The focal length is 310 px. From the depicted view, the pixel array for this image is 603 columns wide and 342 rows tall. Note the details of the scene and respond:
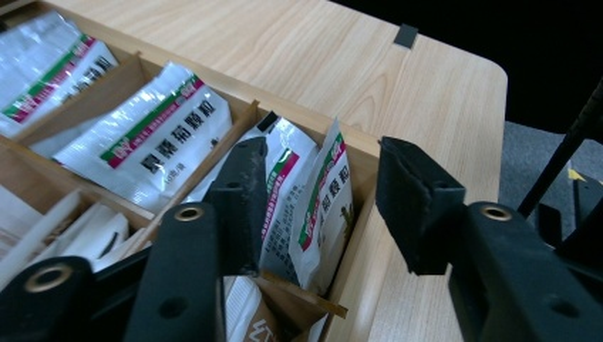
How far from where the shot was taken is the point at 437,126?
10.44 inches

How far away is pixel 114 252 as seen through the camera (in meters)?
0.10

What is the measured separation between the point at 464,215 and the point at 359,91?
0.731ft

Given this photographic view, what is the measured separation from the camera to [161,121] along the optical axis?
13.3cm

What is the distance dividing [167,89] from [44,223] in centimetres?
7.1

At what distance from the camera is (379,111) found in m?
0.27

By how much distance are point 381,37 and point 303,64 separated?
4.20 inches

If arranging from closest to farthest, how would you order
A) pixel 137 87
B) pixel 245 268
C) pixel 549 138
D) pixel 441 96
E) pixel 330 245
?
pixel 245 268 < pixel 330 245 < pixel 137 87 < pixel 441 96 < pixel 549 138

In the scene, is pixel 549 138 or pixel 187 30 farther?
pixel 549 138

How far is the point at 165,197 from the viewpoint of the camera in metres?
0.12

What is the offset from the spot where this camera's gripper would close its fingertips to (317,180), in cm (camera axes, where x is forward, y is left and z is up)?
(1.2, -0.2, -0.8)

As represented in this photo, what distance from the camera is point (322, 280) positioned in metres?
0.12

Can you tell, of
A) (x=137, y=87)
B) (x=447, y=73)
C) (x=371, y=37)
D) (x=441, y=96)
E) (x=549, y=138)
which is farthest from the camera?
(x=549, y=138)

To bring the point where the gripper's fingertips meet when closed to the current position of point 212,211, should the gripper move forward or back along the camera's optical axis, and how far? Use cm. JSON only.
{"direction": "back", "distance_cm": 3.6}

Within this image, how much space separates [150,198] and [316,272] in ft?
0.23

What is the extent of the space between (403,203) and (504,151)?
1.30 meters

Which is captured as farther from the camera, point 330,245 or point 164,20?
point 164,20

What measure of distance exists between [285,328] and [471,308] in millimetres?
74

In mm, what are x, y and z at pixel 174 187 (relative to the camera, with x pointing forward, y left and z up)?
(128, 53, -7)

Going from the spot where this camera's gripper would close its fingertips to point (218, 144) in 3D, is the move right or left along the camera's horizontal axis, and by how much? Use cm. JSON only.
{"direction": "left", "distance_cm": 4.1}

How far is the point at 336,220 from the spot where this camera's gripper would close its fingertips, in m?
0.04

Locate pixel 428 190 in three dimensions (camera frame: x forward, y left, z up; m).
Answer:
(0.074, -0.030, -0.005)

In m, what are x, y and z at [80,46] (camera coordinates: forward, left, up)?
(0.154, 0.112, 0.063)

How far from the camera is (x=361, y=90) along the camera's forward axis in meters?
0.28

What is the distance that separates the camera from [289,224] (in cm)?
12.6

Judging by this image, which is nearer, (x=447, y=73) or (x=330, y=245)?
(x=330, y=245)

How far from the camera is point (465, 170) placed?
0.24m
